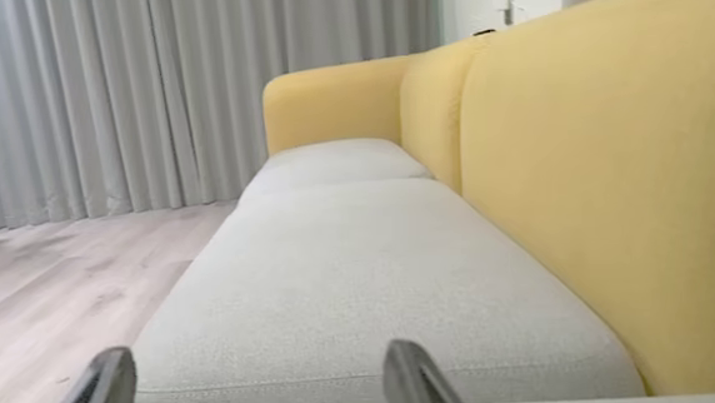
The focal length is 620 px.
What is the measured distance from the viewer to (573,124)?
87.0 centimetres

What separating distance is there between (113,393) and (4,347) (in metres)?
1.886

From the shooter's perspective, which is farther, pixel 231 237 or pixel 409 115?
pixel 409 115

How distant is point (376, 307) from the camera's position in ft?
2.291

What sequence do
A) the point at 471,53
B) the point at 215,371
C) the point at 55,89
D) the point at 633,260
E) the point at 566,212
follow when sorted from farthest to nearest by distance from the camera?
the point at 55,89 → the point at 471,53 → the point at 566,212 → the point at 633,260 → the point at 215,371

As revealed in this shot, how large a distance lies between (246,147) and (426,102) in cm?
191.3

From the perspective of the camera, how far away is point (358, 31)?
3.709 m

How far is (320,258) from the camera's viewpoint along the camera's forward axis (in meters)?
0.893

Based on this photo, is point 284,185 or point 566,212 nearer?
point 566,212

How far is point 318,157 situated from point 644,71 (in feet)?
5.327

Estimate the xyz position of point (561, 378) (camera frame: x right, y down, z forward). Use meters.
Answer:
(0.194, 0.169, 0.607)

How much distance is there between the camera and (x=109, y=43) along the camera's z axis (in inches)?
142.24

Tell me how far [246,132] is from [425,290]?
10.302ft

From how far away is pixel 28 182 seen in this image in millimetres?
3692

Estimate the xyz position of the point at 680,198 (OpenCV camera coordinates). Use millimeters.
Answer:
(286, 1, 616)

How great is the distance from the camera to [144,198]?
375.8 centimetres

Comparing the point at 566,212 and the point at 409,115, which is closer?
the point at 566,212

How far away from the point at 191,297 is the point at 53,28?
336.7 centimetres

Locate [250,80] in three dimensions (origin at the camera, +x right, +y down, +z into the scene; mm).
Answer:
(-624, -689, 3701)

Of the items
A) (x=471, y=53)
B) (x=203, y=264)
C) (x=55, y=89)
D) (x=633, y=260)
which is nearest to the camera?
(x=633, y=260)

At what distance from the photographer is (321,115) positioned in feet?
9.500

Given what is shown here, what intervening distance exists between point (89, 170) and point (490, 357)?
141.41 inches

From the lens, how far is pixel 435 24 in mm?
3736
